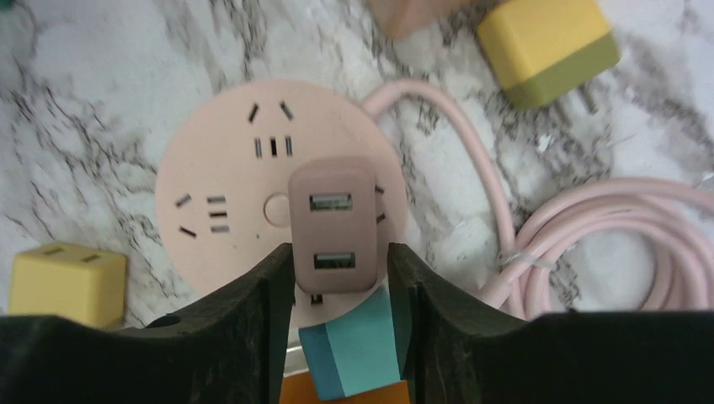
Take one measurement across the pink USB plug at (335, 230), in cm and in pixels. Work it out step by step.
Physical size ≈ 2.7 cm
Opposite edges: (292, 234), (377, 227)
Apparent size = sqrt((377 - 292)^2 + (234 - 227)^2) = 85 px
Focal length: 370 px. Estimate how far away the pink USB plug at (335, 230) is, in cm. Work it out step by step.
Distance from the camera = focal length * physical size / apparent size = 370 * 2.7 / 85 = 11.8 cm
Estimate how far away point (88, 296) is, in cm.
16.5
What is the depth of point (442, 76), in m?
0.173
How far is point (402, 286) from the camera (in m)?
0.112
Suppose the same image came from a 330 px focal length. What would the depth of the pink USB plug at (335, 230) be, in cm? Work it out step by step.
Distance from the camera = focal length * physical size / apparent size = 330 * 2.7 / 85 = 10.5 cm
